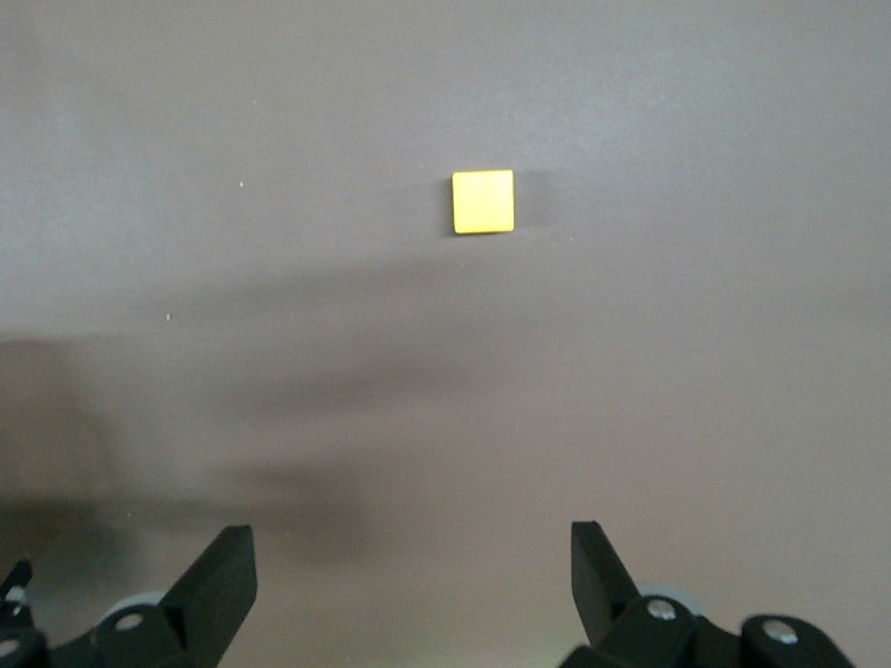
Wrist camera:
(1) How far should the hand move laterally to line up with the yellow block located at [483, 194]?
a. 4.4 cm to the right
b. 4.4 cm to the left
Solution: a. 4.4 cm to the right
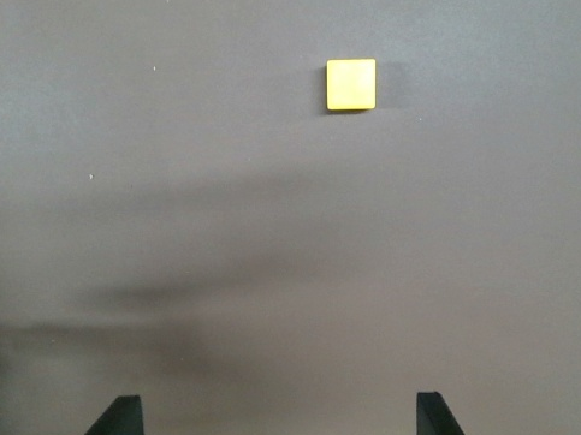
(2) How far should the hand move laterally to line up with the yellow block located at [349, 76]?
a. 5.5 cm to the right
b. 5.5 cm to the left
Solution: a. 5.5 cm to the right
